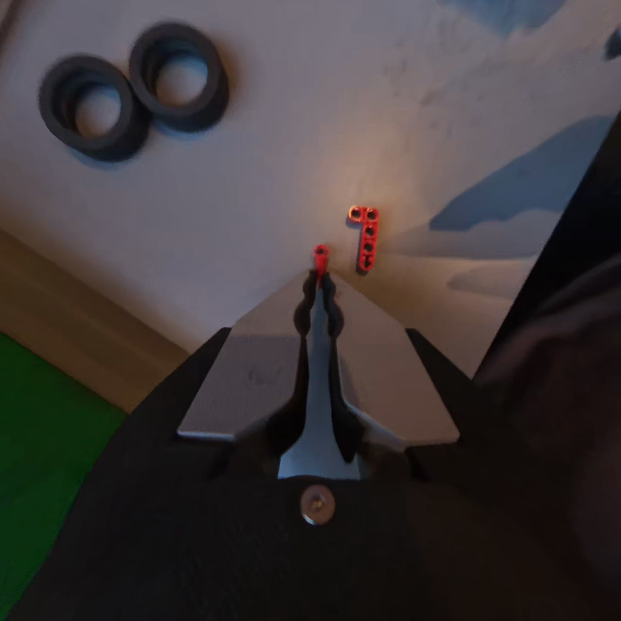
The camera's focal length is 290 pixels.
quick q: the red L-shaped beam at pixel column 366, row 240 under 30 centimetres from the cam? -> Yep
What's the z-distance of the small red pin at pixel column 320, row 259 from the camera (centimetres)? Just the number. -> 14.9
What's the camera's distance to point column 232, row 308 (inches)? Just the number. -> 6.2
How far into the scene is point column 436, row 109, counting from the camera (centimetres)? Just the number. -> 14.5
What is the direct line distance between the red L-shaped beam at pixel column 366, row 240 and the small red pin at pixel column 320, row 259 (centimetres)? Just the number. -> 2.5
